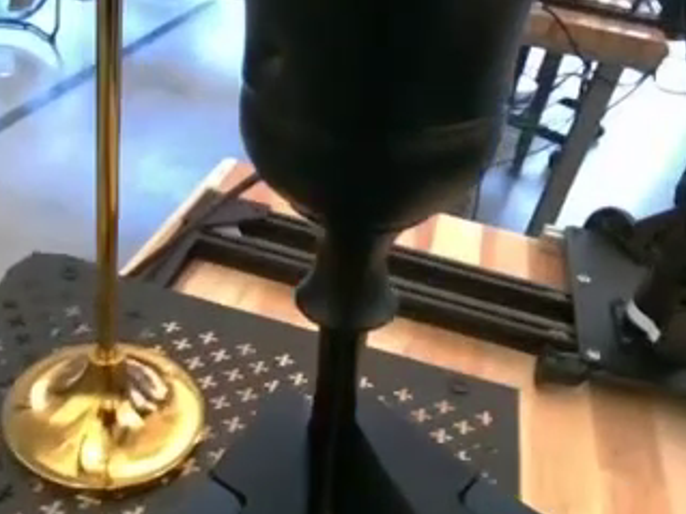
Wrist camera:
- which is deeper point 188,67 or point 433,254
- Point 188,67.
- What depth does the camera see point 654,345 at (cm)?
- 52.9cm.
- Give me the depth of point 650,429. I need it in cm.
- 50.0cm.
